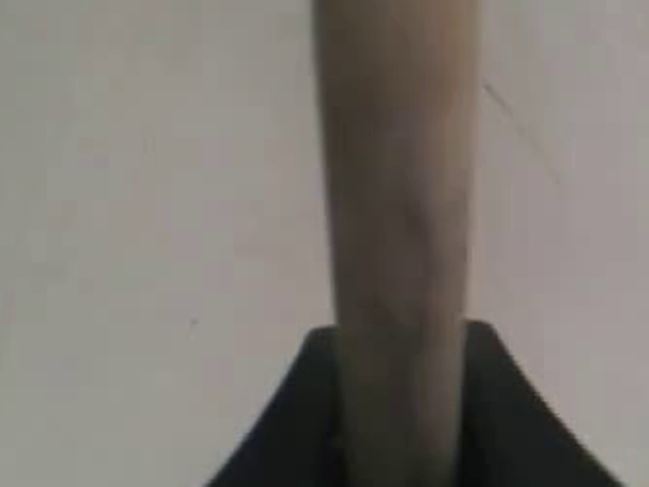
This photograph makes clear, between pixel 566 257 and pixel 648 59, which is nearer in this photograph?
pixel 566 257

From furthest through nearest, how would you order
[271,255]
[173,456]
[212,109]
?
[212,109], [271,255], [173,456]

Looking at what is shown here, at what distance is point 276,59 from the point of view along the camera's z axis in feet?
1.230

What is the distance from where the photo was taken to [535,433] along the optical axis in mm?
91

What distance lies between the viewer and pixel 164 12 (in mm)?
387

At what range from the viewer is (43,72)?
361mm

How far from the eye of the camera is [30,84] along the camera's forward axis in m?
0.357

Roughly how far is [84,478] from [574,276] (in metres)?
0.163

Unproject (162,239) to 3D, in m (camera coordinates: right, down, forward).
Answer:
(-0.053, -0.002, 0.318)

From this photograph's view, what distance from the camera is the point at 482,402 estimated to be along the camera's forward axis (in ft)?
0.317

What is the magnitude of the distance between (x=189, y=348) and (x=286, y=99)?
0.111m

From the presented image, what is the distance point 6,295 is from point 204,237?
0.203ft

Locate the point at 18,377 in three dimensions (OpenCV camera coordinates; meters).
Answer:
(-0.086, 0.037, 0.286)

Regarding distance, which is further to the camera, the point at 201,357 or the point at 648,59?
the point at 648,59

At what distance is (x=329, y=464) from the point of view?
0.293 ft

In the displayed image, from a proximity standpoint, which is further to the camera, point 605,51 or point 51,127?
point 605,51

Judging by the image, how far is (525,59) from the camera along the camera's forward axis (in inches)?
15.14

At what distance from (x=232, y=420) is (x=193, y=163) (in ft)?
0.321

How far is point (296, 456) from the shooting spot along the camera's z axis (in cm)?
8.9

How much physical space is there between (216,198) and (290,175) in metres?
0.028

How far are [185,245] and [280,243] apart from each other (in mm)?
31

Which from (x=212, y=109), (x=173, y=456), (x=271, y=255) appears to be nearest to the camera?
(x=173, y=456)

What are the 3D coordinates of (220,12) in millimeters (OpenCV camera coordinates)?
(-43, -95, 389)
